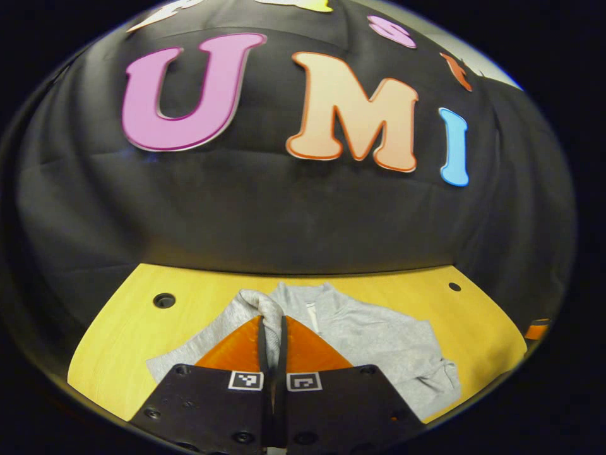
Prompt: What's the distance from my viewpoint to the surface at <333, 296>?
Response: Maybe 40.1 centimeters.

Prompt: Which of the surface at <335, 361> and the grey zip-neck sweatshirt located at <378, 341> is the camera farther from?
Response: The grey zip-neck sweatshirt located at <378, 341> sits farther back.

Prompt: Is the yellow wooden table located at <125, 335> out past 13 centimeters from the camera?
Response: Yes.

